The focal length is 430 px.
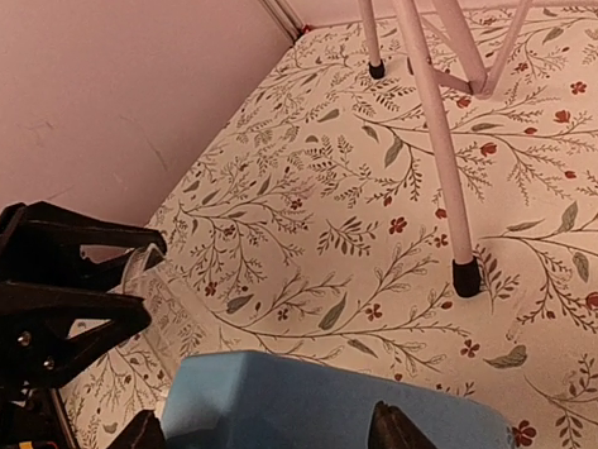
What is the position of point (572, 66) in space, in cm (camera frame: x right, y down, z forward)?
(25.5, -14.2, 32.6)

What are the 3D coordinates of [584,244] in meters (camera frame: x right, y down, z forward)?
(0.192, 0.015, 0.246)

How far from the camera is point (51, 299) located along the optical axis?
163 millimetres

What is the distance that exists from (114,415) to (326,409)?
1.274 feet

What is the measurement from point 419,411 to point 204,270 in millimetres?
351

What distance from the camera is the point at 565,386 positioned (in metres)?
0.208

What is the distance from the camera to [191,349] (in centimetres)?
39.5

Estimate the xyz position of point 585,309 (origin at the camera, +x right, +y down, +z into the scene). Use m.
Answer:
(0.179, 0.053, 0.224)

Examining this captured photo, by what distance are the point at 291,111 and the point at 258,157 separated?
0.078 metres

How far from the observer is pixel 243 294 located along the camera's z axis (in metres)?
0.403

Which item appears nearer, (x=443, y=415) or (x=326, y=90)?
(x=443, y=415)

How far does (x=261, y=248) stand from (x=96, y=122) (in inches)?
14.52

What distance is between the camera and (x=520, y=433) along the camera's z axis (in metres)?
0.208

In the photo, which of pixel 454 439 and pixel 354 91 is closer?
pixel 454 439

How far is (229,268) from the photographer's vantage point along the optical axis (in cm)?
43.4

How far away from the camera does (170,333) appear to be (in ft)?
1.401

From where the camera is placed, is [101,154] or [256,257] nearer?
[256,257]

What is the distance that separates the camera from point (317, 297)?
0.352 m

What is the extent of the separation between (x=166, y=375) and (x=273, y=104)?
38.1cm

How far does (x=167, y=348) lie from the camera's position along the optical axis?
1.361 ft

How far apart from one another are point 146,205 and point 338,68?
38.2 cm

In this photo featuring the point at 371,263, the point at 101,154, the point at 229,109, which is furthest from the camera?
the point at 229,109

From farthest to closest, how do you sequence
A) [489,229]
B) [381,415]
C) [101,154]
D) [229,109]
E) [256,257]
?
1. [229,109]
2. [101,154]
3. [256,257]
4. [489,229]
5. [381,415]
